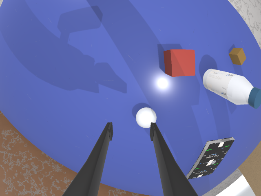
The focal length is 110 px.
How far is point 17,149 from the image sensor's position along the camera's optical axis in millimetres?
246

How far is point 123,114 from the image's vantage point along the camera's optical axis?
251 mm

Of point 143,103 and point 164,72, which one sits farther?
point 143,103

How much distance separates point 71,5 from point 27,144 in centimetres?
51.7

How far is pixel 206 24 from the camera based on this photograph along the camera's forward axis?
174 mm

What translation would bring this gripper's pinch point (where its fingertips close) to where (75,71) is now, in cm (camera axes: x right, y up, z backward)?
(-12.3, 9.4, -8.9)

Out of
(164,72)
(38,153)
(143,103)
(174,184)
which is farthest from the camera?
(38,153)

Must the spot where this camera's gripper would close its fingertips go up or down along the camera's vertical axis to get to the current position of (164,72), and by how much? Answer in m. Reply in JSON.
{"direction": "up", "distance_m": 0.089}

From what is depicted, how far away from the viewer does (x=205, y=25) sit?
17.5 cm

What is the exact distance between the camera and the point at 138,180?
1.139 feet

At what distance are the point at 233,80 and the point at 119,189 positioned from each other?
1.784 ft

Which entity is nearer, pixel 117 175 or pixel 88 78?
pixel 88 78

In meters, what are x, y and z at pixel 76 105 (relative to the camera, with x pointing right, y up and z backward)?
(-0.129, -0.017, -0.248)

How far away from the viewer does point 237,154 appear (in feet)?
1.036

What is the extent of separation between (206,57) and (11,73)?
57.9cm

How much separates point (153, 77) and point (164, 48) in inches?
2.45

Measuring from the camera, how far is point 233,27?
0.537 ft

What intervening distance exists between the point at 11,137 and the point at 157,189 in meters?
0.682

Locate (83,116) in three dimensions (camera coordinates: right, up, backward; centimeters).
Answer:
(-11.7, -4.6, -25.7)

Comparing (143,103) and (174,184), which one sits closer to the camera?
(174,184)

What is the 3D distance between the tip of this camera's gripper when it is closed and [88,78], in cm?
15.1

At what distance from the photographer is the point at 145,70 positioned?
21.8cm

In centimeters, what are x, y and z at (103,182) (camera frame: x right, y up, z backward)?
(-11.1, -34.4, -36.2)

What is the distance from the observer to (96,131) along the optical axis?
270 millimetres

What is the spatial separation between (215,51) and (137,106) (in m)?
0.227

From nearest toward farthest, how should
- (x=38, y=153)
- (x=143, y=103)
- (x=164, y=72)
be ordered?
(x=164, y=72)
(x=143, y=103)
(x=38, y=153)

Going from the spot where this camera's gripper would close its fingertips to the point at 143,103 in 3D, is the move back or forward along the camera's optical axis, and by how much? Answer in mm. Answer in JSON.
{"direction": "forward", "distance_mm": 108}
